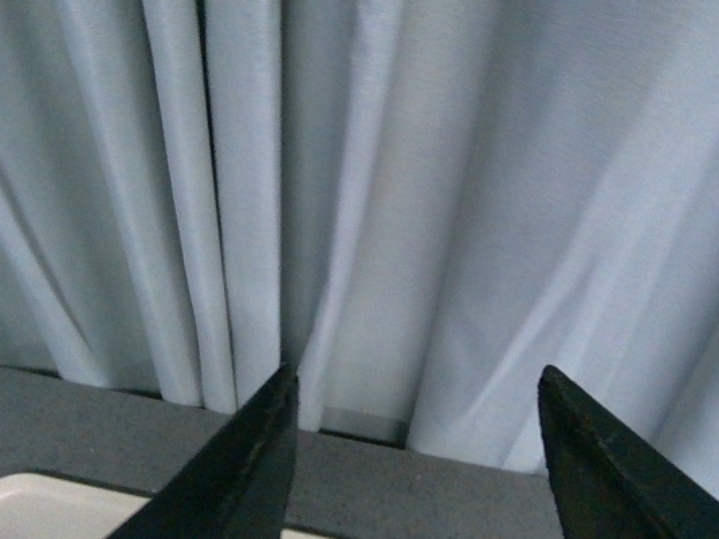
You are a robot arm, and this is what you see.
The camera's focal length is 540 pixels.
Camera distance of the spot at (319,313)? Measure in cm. around 35.4 cm
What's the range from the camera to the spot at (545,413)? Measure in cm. around 9.4 cm
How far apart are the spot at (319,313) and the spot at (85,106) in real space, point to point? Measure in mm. around 187 mm
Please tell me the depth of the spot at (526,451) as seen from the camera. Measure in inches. around 15.1 in
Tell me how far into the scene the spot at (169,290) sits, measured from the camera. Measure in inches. around 14.5 in
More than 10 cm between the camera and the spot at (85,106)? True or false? true
